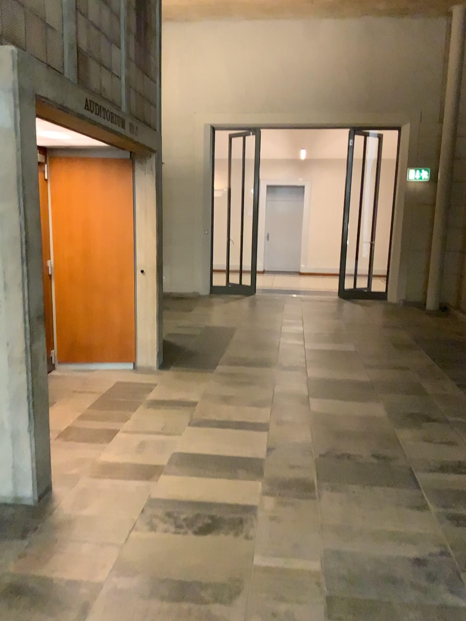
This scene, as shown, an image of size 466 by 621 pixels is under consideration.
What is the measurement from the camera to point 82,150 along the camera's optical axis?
4430 millimetres

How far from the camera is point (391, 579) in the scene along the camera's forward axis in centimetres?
221

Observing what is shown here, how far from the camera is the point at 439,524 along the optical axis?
2.63 m

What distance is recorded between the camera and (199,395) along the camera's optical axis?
441cm

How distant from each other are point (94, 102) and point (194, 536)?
2639 mm

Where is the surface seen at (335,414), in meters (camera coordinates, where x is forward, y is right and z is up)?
(4.04, 0.80, -0.87)

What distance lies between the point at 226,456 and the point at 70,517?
41.4 inches

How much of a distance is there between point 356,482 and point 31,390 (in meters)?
1.89

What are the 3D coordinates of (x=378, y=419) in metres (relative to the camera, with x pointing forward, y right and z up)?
(3.96, 1.12, -0.89)

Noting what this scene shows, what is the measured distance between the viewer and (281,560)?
232cm

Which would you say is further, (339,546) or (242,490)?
(242,490)

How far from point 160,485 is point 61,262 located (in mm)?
2713

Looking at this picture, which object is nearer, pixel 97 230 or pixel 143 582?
pixel 143 582

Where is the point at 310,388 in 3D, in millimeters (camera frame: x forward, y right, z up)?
(4629, 704, -757)

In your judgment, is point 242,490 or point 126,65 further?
point 126,65

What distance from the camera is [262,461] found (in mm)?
3264

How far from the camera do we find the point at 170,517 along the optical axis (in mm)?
2637

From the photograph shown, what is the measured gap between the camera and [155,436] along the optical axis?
360 centimetres

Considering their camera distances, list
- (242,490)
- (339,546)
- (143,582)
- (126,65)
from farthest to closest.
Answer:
(126,65), (242,490), (339,546), (143,582)

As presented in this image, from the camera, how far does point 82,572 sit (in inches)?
87.2

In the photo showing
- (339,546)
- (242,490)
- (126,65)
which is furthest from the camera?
(126,65)

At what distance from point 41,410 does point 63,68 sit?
2.22 metres

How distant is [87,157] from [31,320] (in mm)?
2446
